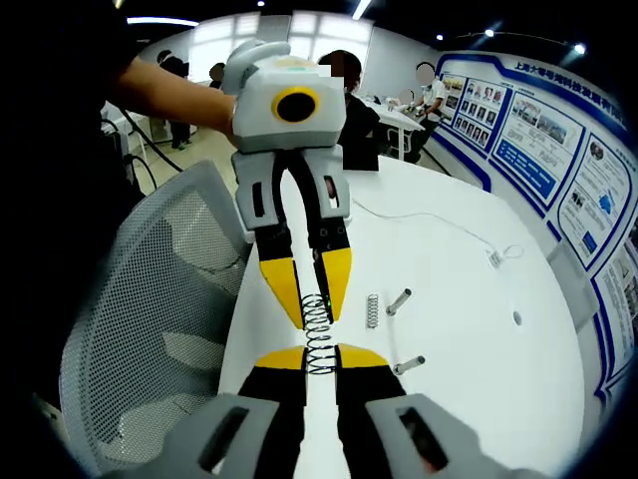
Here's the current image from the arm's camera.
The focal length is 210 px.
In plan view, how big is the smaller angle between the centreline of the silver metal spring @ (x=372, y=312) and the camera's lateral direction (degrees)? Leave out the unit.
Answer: 83
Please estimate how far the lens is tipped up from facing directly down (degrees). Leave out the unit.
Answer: 45
